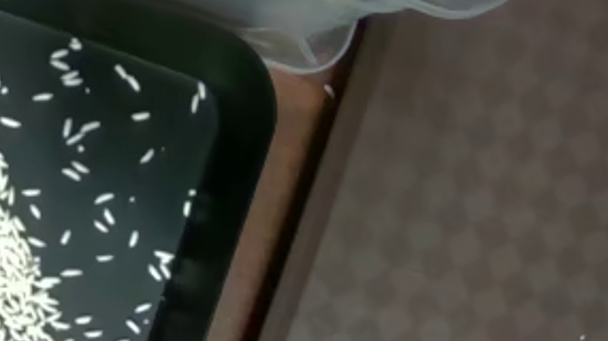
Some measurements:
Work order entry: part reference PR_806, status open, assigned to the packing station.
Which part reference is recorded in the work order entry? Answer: PR_806
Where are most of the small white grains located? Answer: Most of the white grains are in the dark tray.
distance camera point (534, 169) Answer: 292 millimeters
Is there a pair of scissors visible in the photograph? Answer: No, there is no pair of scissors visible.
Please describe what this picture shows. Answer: The picture shows white, rice-like grains scattered and heaped in a dark tray on a brown surface, with a translucent plastic item at the top and a patterned brownish-grey area to the right.
